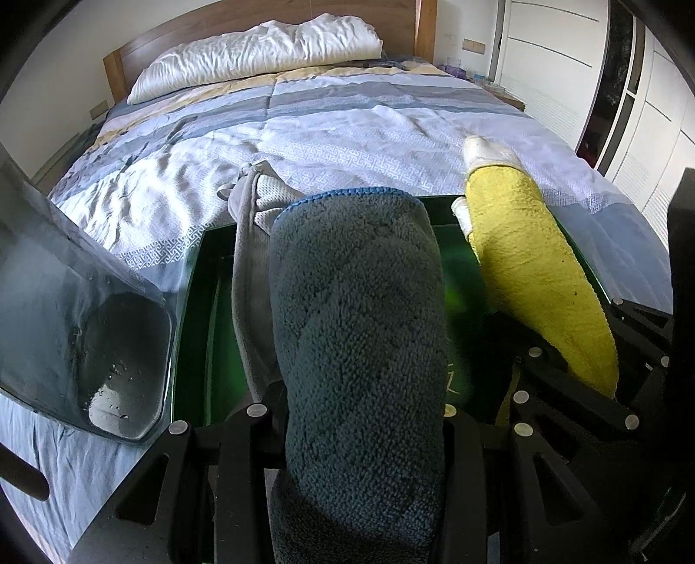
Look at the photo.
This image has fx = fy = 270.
Q1. depth check: the surface at <194, 327> beyond the bed at <347, 129>?
A1. No

Q2. depth check: the surface at <478, 500> beyond the surface at <396, 375>?
A2. No

Q3. depth check: the surface at <229, 165> beyond the grey towel at <356, 326>?
A3. Yes

Q4. depth check: the surface at <312, 97> beyond the surface at <494, 290>?
A4. Yes

Q5. Quick check: how far is the bed at <347, 129> from the surface at <194, 327> (cm)?
A5. 31.6

Q6. Distance of the surface at <532, 168> from the lens (cm)?
A6. 27.9

